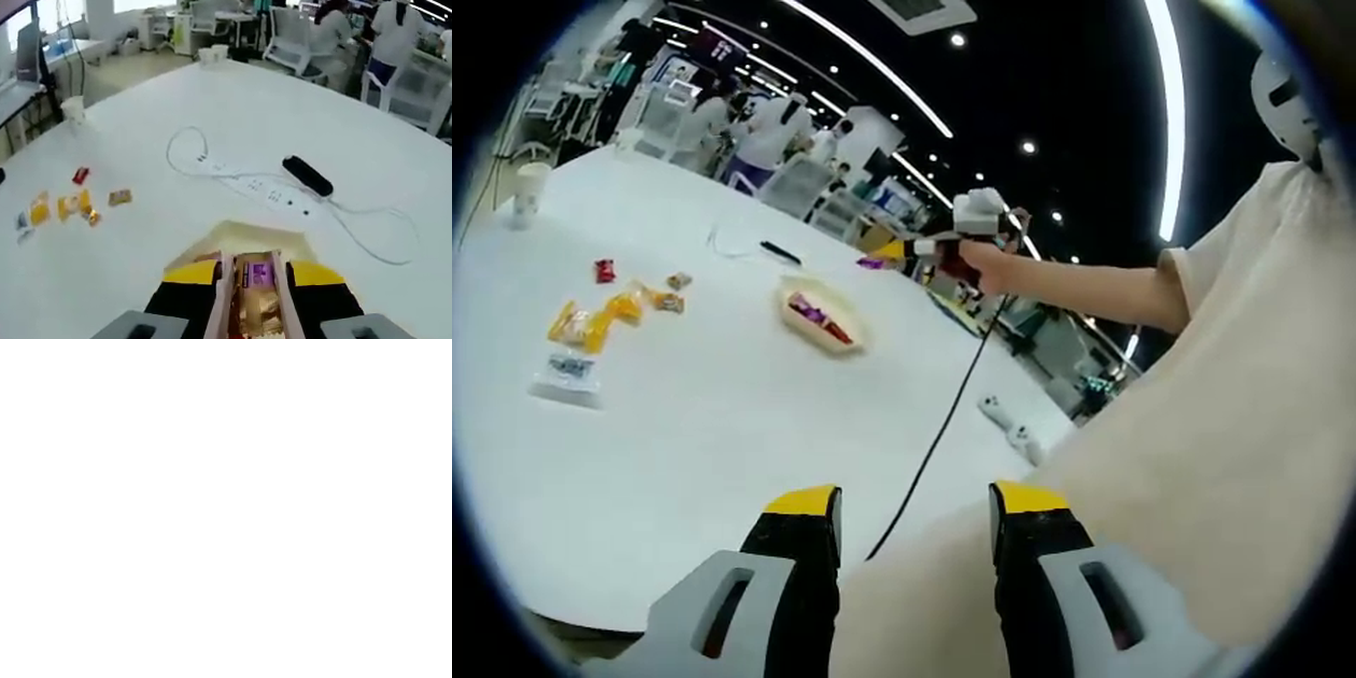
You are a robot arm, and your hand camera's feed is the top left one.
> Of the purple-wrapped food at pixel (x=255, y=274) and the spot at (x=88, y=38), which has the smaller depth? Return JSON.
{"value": "purple-wrapped food at pixel (x=255, y=274)"}
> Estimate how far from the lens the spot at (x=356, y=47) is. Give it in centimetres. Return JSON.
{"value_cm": 187.0}
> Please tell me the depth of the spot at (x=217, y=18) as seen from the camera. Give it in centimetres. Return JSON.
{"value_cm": 294.2}
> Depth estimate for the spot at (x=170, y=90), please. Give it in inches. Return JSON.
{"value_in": 28.6}
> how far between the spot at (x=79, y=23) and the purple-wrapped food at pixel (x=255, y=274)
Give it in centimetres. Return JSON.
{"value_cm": 516.1}
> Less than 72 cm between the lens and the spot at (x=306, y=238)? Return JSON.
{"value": true}
